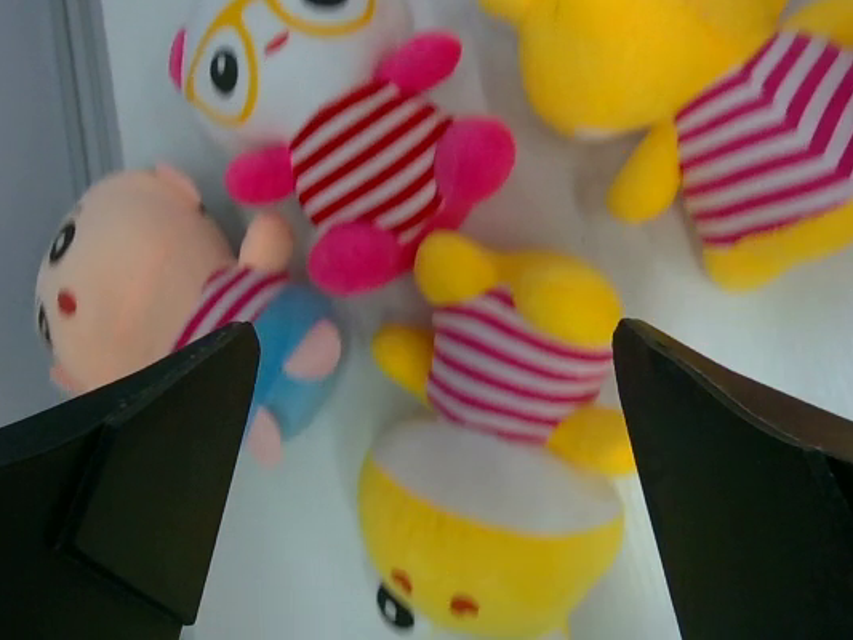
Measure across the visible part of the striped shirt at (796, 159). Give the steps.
Physical size ≈ 6.3 cm
Opposite edges: (741, 68), (827, 210)
Size in the image = √((827 − 741)² + (210 − 68)²) = 166 px
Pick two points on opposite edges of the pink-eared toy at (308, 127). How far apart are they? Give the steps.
Physical size ≈ 12.4 cm
Opposite edges: (228, 188), (436, 31)
Size in the image = √((436 − 228)² + (188 − 31)²) = 261 px
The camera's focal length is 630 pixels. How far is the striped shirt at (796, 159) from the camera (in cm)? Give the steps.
Depth = focal length × physical size / size in the image = 630 × 6.3 / 166 = 23.9 cm
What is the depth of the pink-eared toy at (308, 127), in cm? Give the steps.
Depth = focal length × physical size / size in the image = 630 × 12.4 / 261 = 29.9 cm
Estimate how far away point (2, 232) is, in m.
0.391
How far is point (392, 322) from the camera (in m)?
0.348
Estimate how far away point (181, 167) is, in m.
0.389
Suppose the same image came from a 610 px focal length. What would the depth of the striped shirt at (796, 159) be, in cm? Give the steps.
Depth = focal length × physical size / size in the image = 610 × 6.3 / 166 = 23.2 cm
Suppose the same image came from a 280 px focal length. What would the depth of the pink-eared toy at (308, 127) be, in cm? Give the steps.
Depth = focal length × physical size / size in the image = 280 × 12.4 / 261 = 13.3 cm
